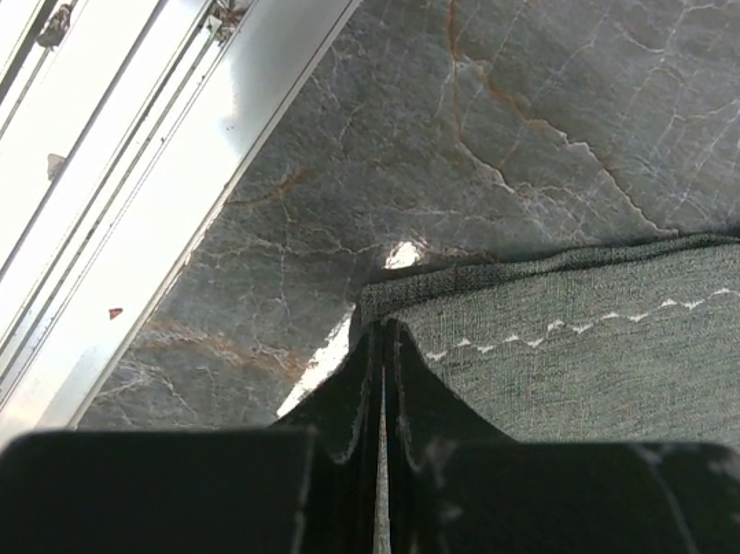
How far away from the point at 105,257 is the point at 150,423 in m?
0.055

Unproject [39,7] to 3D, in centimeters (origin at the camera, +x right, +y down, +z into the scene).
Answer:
(-7.4, -6.0, 12.1)

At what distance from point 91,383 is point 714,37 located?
208mm

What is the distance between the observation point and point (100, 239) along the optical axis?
144 mm

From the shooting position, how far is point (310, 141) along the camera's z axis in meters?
0.142

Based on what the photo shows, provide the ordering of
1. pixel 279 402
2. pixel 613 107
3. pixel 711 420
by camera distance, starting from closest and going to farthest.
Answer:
pixel 613 107 < pixel 279 402 < pixel 711 420

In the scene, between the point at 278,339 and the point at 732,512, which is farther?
the point at 278,339

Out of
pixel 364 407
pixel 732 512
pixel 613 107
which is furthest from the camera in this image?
pixel 613 107

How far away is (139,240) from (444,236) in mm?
85

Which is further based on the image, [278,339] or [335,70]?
[278,339]

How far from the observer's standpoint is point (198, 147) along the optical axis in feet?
0.453

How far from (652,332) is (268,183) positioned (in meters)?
0.143

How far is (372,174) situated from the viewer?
0.149 metres

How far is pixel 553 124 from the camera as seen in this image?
5.98 inches

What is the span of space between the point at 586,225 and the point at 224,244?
11.1 cm

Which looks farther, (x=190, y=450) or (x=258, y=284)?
(x=258, y=284)

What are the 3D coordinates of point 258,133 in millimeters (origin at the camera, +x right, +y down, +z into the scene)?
(-29, -37, 139)

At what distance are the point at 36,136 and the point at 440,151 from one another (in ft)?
0.335

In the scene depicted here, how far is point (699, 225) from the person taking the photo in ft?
0.578

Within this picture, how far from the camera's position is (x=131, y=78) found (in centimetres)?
13.0

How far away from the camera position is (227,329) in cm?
16.0

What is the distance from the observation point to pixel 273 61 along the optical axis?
133mm

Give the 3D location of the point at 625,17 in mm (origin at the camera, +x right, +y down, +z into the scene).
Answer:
(70, -72, 143)
